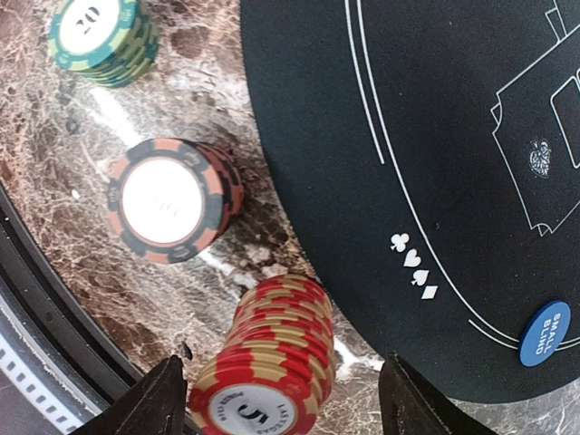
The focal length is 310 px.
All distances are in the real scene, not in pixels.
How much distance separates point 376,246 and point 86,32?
145 millimetres

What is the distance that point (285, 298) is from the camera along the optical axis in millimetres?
108

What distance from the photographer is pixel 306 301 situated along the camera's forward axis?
111 millimetres

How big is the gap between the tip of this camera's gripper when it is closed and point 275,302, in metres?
0.026

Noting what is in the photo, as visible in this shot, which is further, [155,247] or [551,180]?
[551,180]

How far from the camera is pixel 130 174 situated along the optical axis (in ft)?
0.289

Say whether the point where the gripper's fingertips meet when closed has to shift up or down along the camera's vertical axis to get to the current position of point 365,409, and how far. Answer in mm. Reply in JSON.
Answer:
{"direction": "down", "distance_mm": 60}

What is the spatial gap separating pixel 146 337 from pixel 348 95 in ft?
0.492

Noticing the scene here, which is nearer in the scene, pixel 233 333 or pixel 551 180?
pixel 233 333

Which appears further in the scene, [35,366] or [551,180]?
[35,366]

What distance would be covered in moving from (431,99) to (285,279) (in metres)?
0.099

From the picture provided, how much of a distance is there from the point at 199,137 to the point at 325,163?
0.173 ft

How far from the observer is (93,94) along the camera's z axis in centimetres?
11.7

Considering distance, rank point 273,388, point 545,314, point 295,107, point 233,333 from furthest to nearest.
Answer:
point 545,314 > point 295,107 > point 233,333 > point 273,388

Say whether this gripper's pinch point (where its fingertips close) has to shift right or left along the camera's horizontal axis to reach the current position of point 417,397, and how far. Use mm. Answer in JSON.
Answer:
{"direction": "right", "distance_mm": 35}

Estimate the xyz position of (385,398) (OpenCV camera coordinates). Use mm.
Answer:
(35, 61, 90)

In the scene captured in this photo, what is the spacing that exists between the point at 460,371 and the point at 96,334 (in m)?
0.211

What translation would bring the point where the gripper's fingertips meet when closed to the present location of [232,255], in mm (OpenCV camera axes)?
(-22, -36, 39)

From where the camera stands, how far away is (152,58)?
0.369 feet

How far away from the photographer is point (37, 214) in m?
0.128

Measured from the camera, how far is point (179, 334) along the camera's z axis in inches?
5.58

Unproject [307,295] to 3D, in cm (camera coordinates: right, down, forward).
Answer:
(1.0, 3.0, 11.7)

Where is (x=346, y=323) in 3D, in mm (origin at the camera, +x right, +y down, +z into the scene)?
(31, 50, 141)

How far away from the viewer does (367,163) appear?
0.123 metres

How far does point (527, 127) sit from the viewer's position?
118 mm

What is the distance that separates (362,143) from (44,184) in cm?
15.3

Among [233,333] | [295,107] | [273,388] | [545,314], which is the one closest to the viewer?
[273,388]
